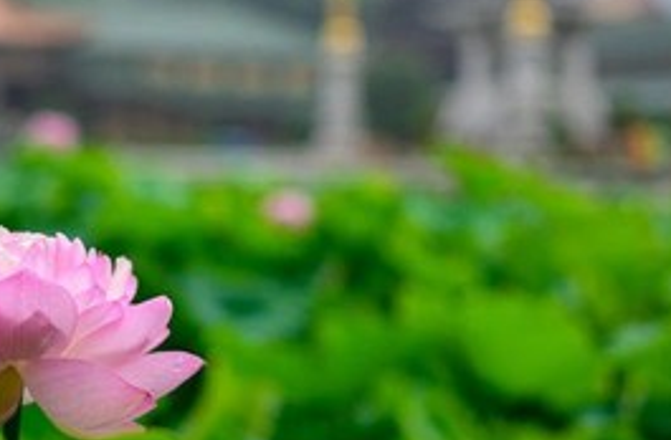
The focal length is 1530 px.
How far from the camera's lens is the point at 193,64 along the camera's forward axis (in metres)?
18.1

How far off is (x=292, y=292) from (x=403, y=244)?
22cm

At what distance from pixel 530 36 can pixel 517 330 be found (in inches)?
463

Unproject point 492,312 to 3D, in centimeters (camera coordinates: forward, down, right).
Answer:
(112, 7, 11)

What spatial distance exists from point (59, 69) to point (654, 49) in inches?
258

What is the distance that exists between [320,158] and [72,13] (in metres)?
6.04

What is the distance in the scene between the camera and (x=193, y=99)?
17.7 meters

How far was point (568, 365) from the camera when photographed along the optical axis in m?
1.16

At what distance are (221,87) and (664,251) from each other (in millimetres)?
16406

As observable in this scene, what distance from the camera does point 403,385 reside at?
3.72ft

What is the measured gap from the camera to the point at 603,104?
53.7 feet

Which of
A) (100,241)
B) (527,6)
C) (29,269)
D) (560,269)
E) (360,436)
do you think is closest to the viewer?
(29,269)

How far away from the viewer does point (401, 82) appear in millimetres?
18712

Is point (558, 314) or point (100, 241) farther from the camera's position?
point (100, 241)

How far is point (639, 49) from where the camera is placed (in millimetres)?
16787

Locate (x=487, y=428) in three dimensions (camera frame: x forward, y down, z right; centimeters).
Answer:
(129, 17, 13)

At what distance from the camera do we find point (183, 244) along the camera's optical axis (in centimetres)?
171

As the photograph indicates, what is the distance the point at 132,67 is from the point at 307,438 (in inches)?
656

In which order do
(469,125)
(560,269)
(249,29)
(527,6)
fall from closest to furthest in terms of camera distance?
1. (560,269)
2. (527,6)
3. (469,125)
4. (249,29)

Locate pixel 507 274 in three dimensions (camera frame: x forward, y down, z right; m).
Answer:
(1.94, 0.07, 0.22)

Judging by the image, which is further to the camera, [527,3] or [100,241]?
[527,3]

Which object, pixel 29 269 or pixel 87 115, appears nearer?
pixel 29 269

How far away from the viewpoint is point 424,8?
2109 centimetres
